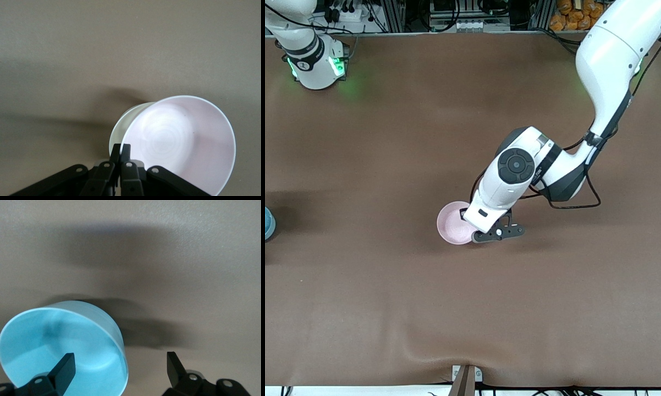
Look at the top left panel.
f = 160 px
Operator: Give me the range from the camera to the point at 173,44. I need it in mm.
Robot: It's roughly 235 millimetres from the lens.
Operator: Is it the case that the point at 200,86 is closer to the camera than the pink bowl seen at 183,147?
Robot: No.
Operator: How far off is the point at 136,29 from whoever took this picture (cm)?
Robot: Estimated at 22.2 centimetres.
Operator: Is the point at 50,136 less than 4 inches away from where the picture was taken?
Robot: No.
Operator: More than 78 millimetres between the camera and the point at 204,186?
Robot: Yes.
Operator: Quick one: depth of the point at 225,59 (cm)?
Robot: Estimated at 25.4 centimetres.
